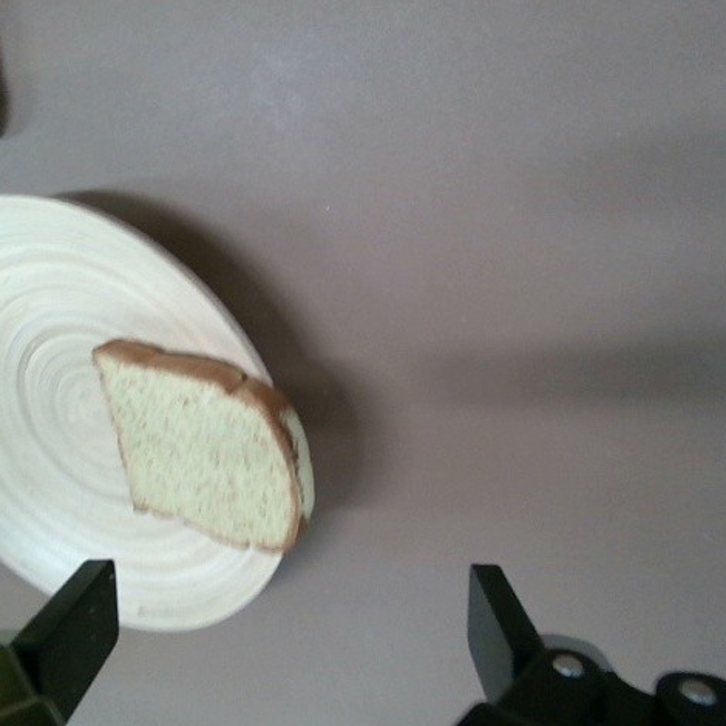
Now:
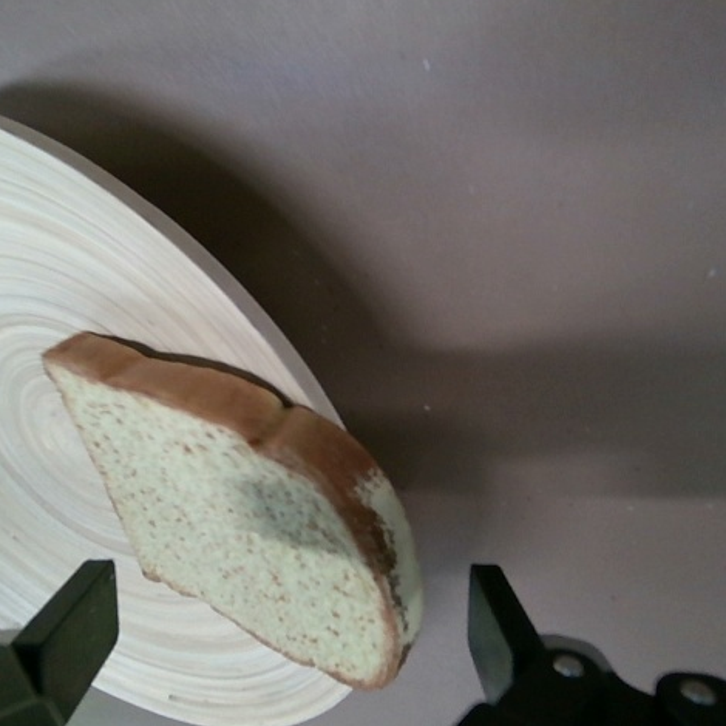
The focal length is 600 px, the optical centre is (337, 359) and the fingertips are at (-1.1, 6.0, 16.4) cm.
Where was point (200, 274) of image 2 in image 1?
[198, 297]
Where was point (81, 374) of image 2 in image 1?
[120, 359]
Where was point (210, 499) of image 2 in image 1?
[195, 434]
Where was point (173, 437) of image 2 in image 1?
[178, 395]
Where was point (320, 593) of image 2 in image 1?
[256, 486]
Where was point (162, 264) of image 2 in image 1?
[175, 292]
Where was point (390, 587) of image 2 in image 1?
[294, 471]
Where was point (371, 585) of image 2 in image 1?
[284, 469]
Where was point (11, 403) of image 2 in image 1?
[50, 389]
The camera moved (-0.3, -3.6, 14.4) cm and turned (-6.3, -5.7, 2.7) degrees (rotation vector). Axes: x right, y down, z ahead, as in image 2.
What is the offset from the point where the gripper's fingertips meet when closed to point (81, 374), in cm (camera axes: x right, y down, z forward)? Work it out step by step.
Match in image 1: (120, 359)
Lens distortion: small
Without the rotation = (120, 359) rotated by (6.3, 5.7, -2.7) degrees = (183, 302)
Parallax in x = 183 − 81 = 102 px
Pixels from centre = 183 − 337 = -154 px
Depth = (focal length × move right − pixels from centre × move ahead) ÷ parallax = (600 × (-0.3) − (-154) × 14.4) ÷ 102 = (-180 − (-2217.6)) ÷ 102 = 2037.6 ÷ 102 = 20.0 cm
Right of the camera = (x − centre x) × depth ÷ focal length = (81 − 337) × 20.0 ÷ 600 = -8.5 cm
Down from the camera = (y − centre y) × depth ÷ focal length = (374 − 359) × 20.0 ÷ 600 = 0.5 cm
From the fingertips = (right, down, depth) − fingertips = (-8.5, 0.5, 20.0) − (-1.1, 6.0, 16.4) = (-7.4, -5.5, 3.6) cm
Would closing now pinch that exact spot? no
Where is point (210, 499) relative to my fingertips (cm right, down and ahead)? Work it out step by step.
Match in image 1: (195, 434)
Lens distortion: small
Without the rotation = (195, 434) rotated by (6.3, 5.7, -2.7) degrees = (260, 372)
Parallax in y = 372 − 499 = -127 px
Pixels from centre = 372 − 359 = 13 px
Depth = (focal length × move down − pixels from centre × move ahead) ÷ parallax = (600 × (-3.6) − 13 × 14.4) ÷ (-127) = (-2160 − 187.2) ÷ (-127) = -2347.2 ÷ (-127) = 18.5 cm
Right of the camera = (x − centre x) × depth ÷ focal length = (210 − 337) × 18.5 ÷ 600 = -3.9 cm
Down from the camera = (y − centre y) × depth ÷ focal length = (499 − 359) × 18.5 ÷ 600 = 4.3 cm
From the fingertips = (right, down, depth) − fingertips = (-3.9, 4.3, 18.5) − (-1.1, 6.0, 16.4) = (-2.8, -1.7, 2.1) cm
Would closing now pinch that exact spot? no
